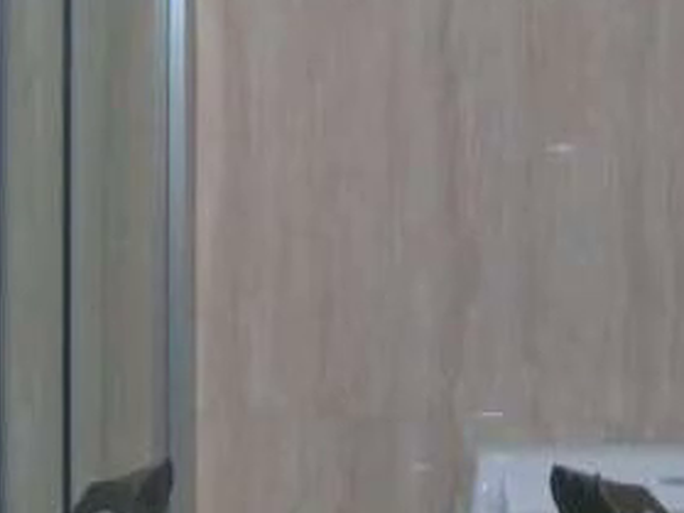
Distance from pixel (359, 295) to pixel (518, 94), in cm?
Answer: I'd say 29.8 cm.
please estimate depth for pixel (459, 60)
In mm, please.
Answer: That's 1087 mm.
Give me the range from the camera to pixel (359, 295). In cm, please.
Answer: Estimated at 108.8 cm.
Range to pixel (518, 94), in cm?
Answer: 108.0 cm from the camera.
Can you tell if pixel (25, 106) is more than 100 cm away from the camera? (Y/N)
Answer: N
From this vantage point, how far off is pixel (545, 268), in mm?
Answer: Roughly 1071 mm.
